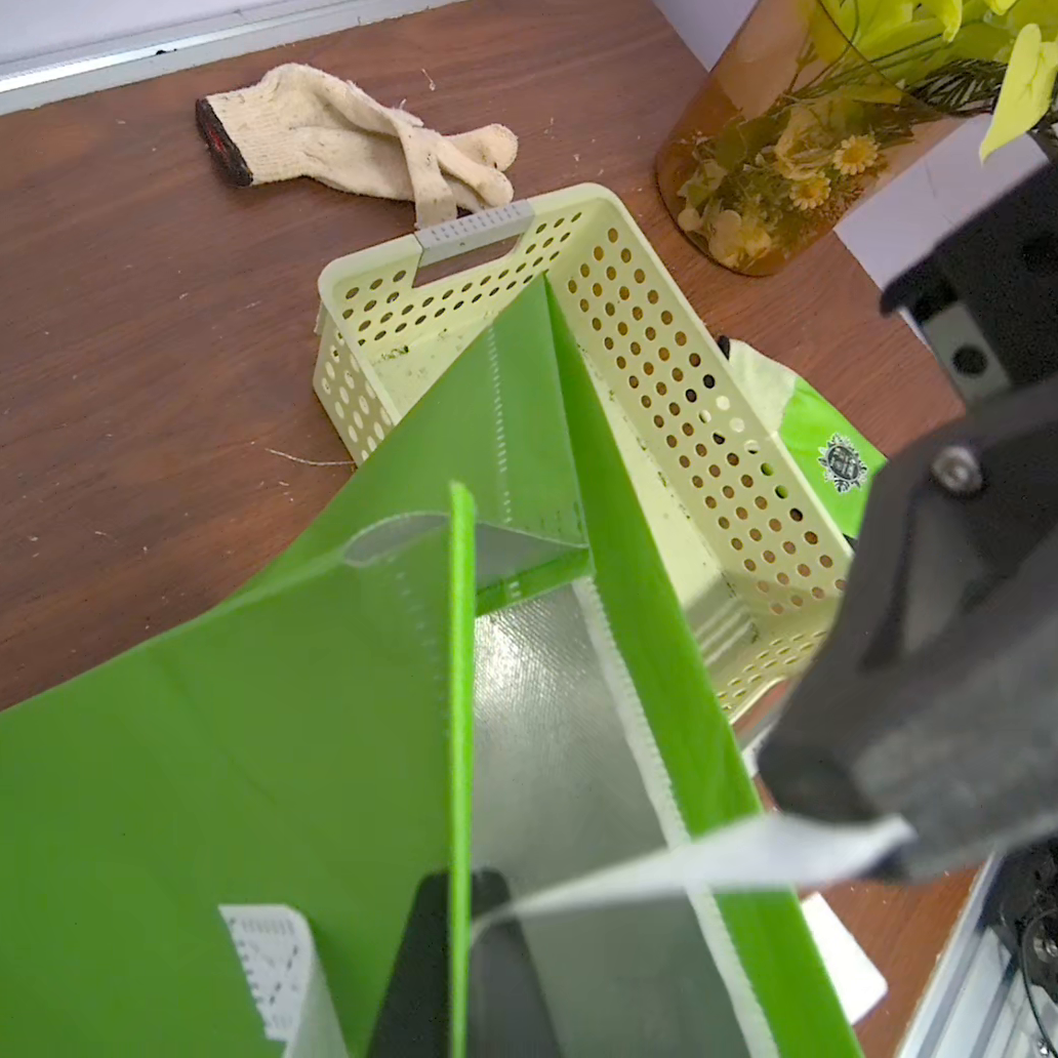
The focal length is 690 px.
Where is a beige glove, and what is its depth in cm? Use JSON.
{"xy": [300, 124], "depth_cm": 45.6}
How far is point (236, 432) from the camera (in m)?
0.38
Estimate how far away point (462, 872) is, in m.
0.07
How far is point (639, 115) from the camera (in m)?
0.61
